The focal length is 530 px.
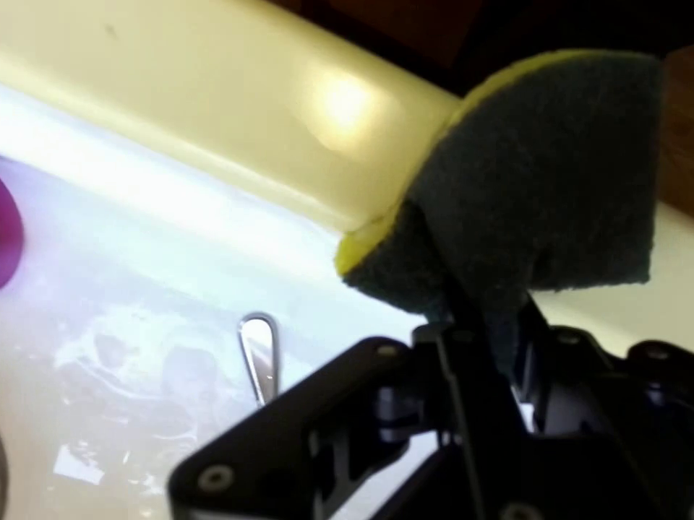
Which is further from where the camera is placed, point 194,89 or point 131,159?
point 131,159

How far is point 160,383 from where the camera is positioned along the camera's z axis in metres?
0.357

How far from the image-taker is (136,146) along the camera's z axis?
17.9 cm

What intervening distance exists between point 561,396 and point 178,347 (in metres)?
0.291

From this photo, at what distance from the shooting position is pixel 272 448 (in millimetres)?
91

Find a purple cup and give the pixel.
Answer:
(2, 224)

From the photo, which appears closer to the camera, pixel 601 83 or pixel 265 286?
pixel 601 83

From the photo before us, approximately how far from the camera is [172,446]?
1.197 ft

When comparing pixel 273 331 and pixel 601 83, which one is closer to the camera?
pixel 601 83

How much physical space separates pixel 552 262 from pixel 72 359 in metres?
0.320

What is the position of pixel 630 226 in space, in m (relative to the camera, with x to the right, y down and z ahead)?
(0.071, -0.008, 0.128)

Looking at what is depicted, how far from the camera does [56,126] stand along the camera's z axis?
0.588 feet

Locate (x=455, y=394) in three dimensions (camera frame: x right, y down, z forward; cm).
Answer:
(2.0, 2.5, 9.6)

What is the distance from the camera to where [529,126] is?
0.376 ft

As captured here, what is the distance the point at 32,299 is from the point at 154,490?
148 millimetres

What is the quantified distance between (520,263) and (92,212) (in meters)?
0.286

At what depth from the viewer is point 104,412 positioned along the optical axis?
14.09 inches

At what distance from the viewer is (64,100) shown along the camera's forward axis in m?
0.156
